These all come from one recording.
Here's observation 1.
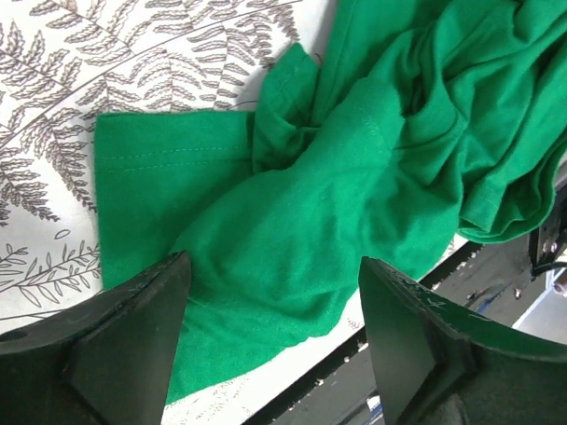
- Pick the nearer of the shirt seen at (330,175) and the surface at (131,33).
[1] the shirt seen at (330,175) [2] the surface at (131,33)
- 2
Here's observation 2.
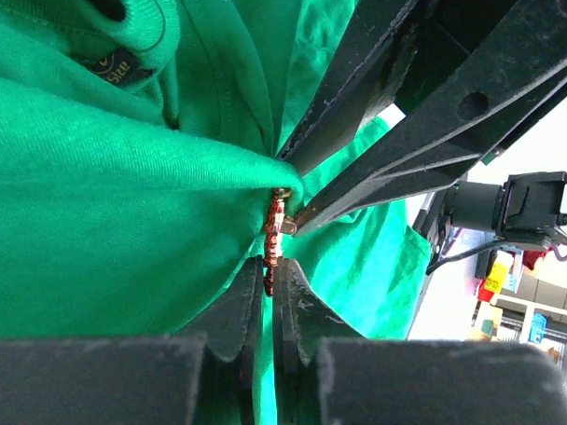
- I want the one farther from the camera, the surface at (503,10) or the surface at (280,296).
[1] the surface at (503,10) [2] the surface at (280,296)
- 1
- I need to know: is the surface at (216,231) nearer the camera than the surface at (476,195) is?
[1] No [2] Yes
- 2
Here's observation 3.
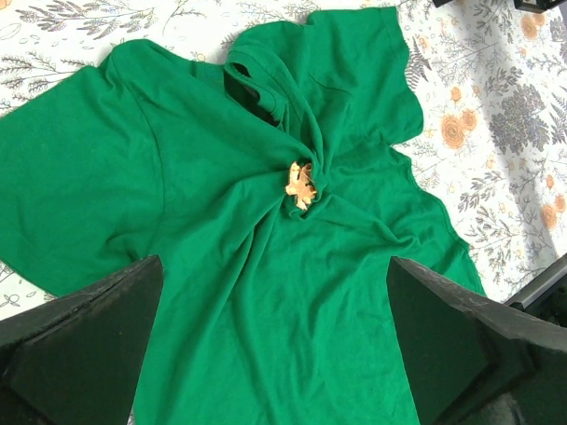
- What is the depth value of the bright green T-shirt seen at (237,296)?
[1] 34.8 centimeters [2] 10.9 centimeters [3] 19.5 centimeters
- 1
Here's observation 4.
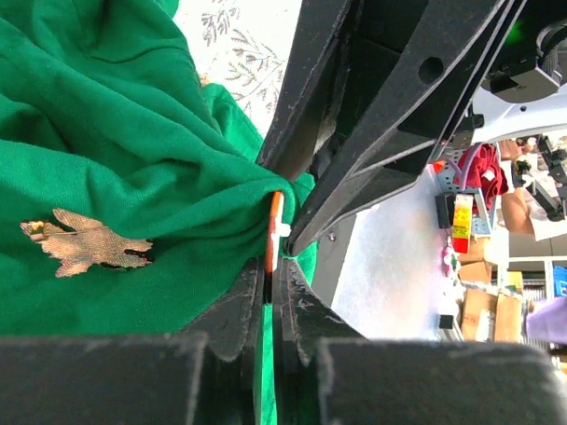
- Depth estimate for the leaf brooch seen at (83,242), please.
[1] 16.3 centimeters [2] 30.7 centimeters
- 1
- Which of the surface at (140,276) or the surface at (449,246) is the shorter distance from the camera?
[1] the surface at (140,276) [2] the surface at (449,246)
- 1
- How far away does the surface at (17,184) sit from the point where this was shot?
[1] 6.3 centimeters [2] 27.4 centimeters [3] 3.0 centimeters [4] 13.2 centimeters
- 4
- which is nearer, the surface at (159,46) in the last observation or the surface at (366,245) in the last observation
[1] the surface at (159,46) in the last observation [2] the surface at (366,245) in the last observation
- 1
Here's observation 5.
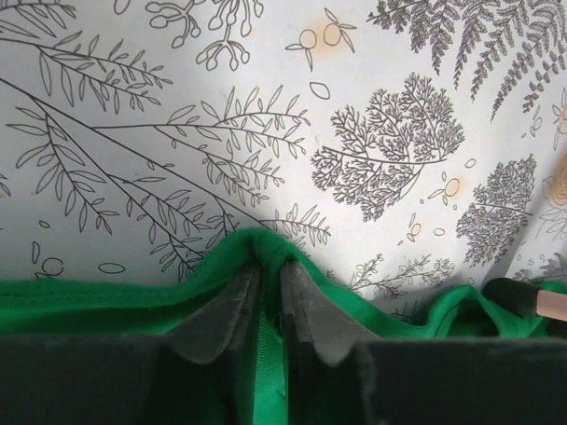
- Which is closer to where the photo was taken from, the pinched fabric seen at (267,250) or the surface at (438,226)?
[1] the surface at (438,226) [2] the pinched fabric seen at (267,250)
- 2
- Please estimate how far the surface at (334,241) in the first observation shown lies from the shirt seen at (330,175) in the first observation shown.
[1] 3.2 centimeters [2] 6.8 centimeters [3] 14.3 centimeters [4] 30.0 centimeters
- 1
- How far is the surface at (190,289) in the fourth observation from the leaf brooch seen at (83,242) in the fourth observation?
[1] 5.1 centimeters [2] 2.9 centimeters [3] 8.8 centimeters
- 1
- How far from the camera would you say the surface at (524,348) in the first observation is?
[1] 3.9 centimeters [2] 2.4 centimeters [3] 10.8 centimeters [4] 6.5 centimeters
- 4
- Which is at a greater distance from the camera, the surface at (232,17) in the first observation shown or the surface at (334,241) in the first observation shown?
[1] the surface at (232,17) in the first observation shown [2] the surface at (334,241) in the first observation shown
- 2
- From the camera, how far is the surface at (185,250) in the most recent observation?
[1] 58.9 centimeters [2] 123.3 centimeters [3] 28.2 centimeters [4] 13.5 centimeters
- 4
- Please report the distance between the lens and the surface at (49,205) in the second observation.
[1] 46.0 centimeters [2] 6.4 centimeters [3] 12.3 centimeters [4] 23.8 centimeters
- 3
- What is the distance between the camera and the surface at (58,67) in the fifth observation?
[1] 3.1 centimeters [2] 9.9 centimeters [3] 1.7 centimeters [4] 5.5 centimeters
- 2
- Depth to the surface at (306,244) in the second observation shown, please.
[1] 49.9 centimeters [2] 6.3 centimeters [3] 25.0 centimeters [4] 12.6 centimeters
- 3
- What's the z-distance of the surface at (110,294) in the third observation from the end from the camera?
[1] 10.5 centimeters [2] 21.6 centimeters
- 1
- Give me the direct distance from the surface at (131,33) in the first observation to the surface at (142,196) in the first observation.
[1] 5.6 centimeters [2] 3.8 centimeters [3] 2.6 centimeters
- 1
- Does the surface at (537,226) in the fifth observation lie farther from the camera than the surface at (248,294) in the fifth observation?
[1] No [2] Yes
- 2
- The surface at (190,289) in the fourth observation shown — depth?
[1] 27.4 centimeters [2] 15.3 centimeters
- 2
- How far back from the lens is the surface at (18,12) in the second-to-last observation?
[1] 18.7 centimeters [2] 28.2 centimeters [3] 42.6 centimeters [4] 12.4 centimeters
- 1
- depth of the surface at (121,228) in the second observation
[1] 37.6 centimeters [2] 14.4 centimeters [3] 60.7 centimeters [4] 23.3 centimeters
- 2
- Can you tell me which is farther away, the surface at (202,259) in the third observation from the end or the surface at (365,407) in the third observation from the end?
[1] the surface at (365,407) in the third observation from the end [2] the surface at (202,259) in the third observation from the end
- 1
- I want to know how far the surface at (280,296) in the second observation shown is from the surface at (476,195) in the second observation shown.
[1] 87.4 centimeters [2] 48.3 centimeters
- 2
